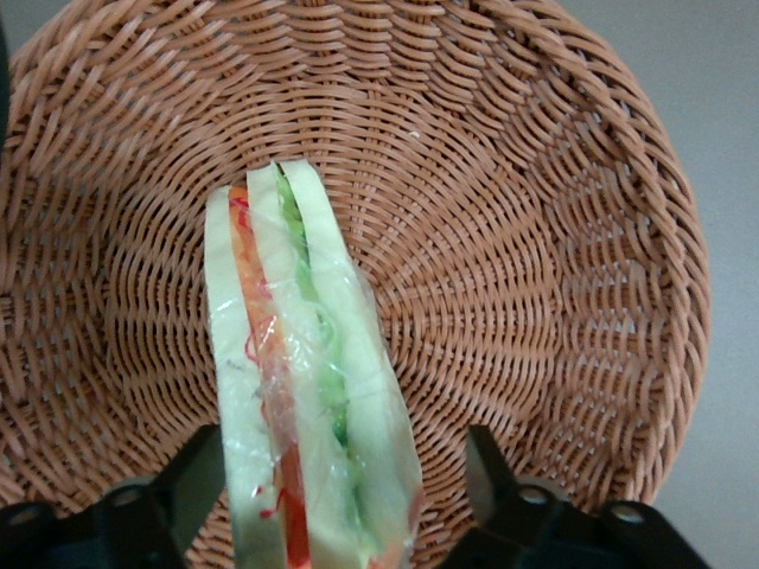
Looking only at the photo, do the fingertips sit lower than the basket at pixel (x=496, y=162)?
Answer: Yes.
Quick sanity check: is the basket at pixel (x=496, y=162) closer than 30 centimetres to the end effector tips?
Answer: Yes.
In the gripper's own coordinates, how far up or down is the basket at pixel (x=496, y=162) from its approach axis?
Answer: Up by 10.1 centimetres.
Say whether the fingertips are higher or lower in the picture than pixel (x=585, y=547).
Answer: Higher.
